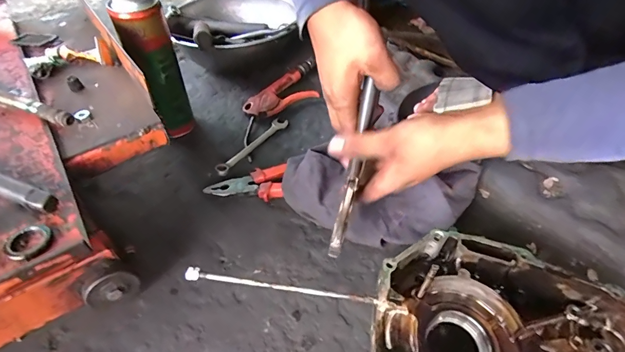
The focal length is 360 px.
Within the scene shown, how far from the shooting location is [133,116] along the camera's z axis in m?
0.346

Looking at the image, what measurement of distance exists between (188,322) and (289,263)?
0.123 meters

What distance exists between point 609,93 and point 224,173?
1.376ft

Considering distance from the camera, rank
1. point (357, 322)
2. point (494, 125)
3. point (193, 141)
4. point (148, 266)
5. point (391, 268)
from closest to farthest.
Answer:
point (494, 125) < point (391, 268) < point (357, 322) < point (148, 266) < point (193, 141)

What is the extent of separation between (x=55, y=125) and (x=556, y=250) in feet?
1.789

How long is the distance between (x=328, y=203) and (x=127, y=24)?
1.096 ft

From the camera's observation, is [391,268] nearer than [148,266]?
Yes

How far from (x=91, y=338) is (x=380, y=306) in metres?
0.285

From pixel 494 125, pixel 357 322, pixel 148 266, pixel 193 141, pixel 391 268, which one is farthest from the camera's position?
pixel 193 141

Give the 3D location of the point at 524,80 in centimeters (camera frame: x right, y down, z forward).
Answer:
(24.0, -10.9, 40.9)

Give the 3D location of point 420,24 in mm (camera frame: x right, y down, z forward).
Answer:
(314, -440, 1054)

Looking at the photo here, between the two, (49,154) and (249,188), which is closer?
(49,154)

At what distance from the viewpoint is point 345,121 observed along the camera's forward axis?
14.51 inches

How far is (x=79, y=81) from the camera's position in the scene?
1.246 ft

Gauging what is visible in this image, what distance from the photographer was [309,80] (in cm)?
68.0

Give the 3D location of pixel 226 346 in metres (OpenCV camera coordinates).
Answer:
(-0.085, 0.169, 0.358)

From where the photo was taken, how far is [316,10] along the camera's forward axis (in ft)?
1.059

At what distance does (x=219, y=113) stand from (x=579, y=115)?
0.509 meters

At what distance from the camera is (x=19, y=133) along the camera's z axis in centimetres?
32.5

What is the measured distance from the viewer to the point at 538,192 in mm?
455

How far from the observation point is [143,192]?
0.516 meters

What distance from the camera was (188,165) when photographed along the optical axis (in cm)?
54.2

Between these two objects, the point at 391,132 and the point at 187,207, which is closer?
the point at 391,132
